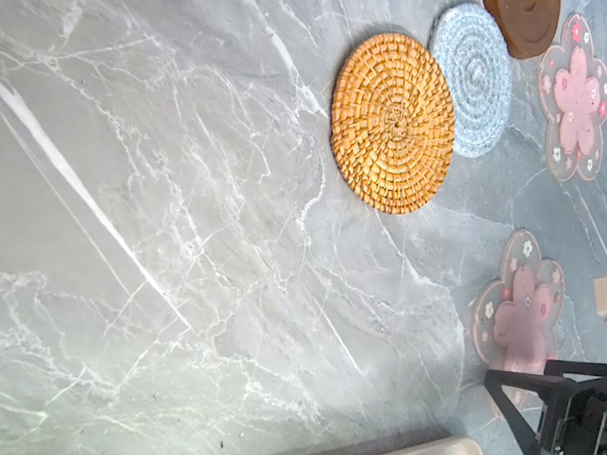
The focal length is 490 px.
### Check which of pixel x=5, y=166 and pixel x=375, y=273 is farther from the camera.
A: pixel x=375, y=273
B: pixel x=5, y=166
A

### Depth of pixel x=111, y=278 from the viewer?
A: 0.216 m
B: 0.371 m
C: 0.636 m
A

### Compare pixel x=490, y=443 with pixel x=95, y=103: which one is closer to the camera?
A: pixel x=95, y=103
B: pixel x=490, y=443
A

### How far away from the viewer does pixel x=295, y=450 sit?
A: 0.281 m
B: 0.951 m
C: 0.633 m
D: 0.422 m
A

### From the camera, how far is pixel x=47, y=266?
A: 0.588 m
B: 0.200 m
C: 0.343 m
B

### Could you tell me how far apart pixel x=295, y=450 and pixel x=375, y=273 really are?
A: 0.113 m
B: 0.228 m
A

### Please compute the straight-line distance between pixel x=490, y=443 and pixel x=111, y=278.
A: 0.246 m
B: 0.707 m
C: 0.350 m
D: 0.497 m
C

